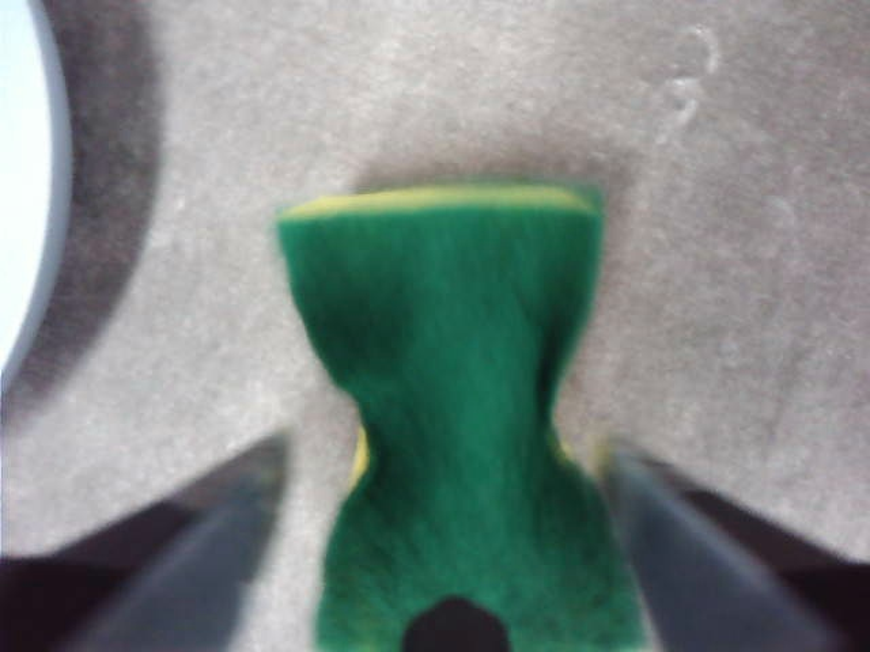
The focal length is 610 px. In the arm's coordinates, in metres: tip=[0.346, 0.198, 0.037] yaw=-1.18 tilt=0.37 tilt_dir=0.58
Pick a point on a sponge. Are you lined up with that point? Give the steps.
Sponge: pixel (442, 298)
Where the gripper would land: (445, 442)
Error right in the picture ≈ 0.000 m
Error up in the picture ≈ 0.031 m
Picture right, in the arm's axes = (cos(yaw), sin(yaw)) = (cos(-1.18), sin(-1.18)) = (0.381, -0.925)
Picture up, in the arm's axes = (-sin(yaw), cos(yaw)) = (0.925, 0.381)
Move = error right * picture right + error up * picture up = 0.000 * (0.381, -0.925) + 0.031 * (0.925, 0.381) = (0.029, 0.012) m
Goal = tip + move = (0.346, 0.198) + (0.029, 0.012) = (0.375, 0.210) m
Length of the move = sqrt(0.029^2 + 0.012^2) = 0.031 m
Lined up (within 0.02 m)? 0.031 >= 0.02, so no
